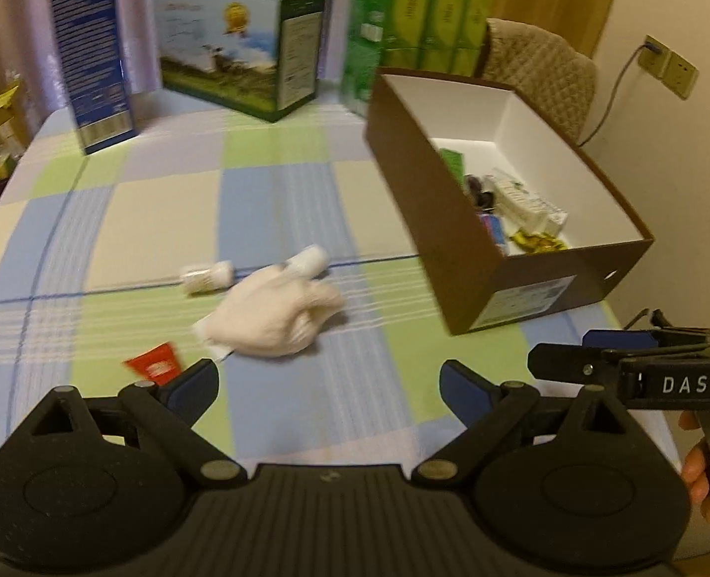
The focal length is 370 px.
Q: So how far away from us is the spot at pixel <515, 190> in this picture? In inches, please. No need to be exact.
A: 17 inches
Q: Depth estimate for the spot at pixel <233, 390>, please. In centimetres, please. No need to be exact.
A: 29 centimetres
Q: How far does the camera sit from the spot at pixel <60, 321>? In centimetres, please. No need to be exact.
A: 28 centimetres
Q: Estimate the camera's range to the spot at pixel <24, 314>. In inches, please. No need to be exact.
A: 11 inches
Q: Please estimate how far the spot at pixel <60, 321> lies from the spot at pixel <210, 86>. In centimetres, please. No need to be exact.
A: 44 centimetres
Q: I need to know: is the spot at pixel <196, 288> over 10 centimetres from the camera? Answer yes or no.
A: yes
